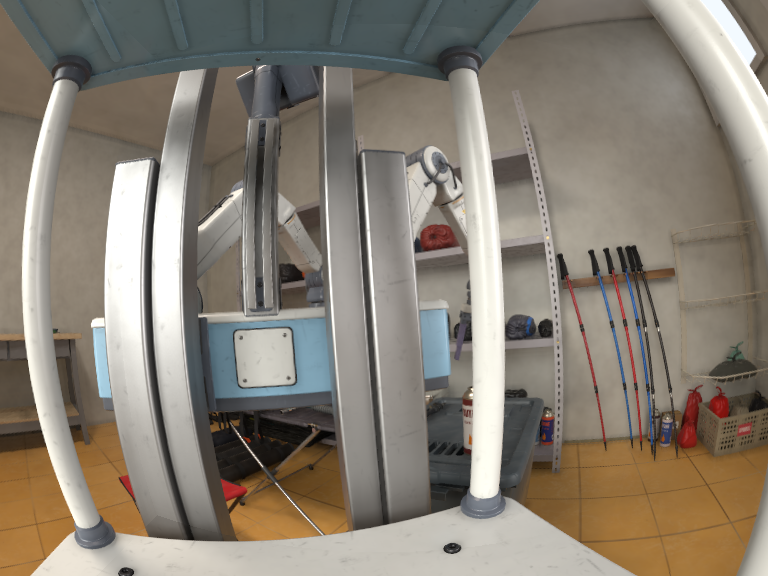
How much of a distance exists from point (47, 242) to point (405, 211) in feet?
1.254

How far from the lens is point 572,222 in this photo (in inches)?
65.46

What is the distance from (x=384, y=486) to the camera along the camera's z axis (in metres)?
0.342

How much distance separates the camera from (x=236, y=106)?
243.3 centimetres

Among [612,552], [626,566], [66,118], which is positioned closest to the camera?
[66,118]

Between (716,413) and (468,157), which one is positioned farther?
(716,413)

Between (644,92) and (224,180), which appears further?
(224,180)

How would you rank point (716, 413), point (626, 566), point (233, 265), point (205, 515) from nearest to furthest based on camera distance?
point (205, 515) < point (626, 566) < point (716, 413) < point (233, 265)

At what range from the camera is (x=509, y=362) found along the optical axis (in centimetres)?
182.0

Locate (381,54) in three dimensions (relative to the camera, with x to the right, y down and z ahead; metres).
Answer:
(-0.003, -0.253, 0.304)

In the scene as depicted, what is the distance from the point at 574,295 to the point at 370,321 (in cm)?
167.4

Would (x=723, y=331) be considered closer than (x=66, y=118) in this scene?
No

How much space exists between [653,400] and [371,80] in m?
2.870

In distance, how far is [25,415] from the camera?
4.097 ft

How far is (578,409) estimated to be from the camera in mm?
1599

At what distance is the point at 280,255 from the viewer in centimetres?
274.5

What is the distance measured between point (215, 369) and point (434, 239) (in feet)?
4.810

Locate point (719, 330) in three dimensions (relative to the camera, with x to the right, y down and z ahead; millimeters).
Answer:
(1860, 236, 1190)

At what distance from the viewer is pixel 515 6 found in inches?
8.74

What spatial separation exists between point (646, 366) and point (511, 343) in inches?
29.94

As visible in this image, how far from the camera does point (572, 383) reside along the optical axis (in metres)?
1.630

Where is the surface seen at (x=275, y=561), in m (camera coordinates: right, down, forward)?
(-0.101, 0.256, 0.230)

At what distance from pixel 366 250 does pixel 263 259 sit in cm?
13.7
